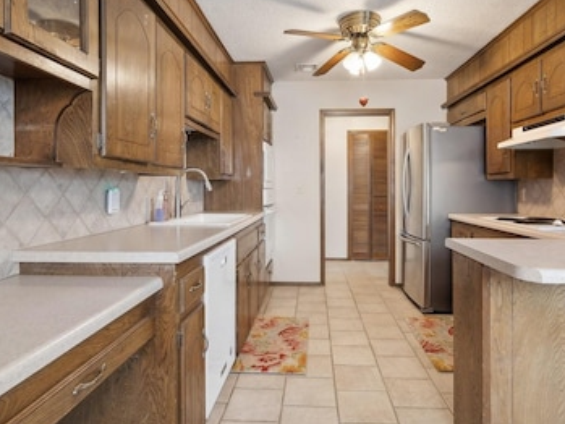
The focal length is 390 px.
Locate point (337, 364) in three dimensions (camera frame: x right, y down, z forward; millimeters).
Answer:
(363, 978, 2549)

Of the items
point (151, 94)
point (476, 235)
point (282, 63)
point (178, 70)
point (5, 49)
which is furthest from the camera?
point (282, 63)

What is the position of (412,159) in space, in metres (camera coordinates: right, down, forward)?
(1.27, -0.52, 3.70)

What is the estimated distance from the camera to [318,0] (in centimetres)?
238

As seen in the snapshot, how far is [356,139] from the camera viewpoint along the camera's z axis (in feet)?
19.6

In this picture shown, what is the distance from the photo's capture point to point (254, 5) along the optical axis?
2.48m

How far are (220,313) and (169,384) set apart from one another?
614 millimetres

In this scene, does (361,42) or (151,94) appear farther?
(361,42)

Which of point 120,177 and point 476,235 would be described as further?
point 476,235

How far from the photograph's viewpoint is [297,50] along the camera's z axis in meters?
3.31

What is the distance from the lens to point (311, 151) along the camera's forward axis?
14.3 ft

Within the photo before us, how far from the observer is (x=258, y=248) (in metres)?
3.25

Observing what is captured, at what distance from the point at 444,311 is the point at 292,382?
6.01ft

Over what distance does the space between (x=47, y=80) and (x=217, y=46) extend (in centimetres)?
189

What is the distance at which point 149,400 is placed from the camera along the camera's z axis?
1439 mm

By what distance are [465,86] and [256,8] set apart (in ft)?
7.38

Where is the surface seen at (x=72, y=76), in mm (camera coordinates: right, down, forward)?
(-709, -463, 1309)

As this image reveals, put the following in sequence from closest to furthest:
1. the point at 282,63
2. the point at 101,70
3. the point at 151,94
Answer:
the point at 101,70
the point at 151,94
the point at 282,63

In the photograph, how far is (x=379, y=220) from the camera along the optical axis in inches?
237

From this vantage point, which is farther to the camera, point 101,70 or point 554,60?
point 554,60

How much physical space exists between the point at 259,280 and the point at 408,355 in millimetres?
1300

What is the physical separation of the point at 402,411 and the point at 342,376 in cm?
45

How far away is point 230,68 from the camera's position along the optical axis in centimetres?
355
